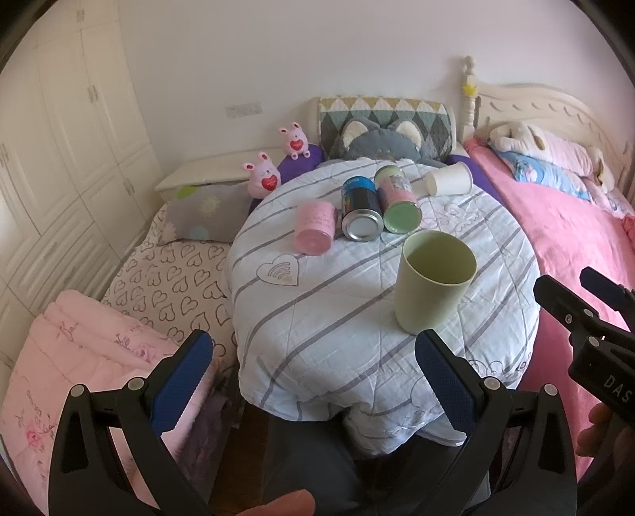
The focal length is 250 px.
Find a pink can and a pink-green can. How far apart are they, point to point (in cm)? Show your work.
Pink can: at (316, 217), depth ≈ 35.0 cm
Pink-green can: at (402, 212), depth ≈ 36.0 cm
Offset in the image plane ≈ 13.5 cm
Depth offset = 36.0 − 35.0 = 1.0 cm
Straight-line distance = √(offset in the image plane² + depth offset²) = √(13.5² + 1.0²) = 13.5 cm
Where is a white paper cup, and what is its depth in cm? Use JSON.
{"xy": [453, 180], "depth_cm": 41.1}
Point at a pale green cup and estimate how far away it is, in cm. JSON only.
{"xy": [437, 266], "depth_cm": 25.4}
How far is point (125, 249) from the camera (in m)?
1.483
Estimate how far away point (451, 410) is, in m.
0.068
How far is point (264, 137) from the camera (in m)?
1.398
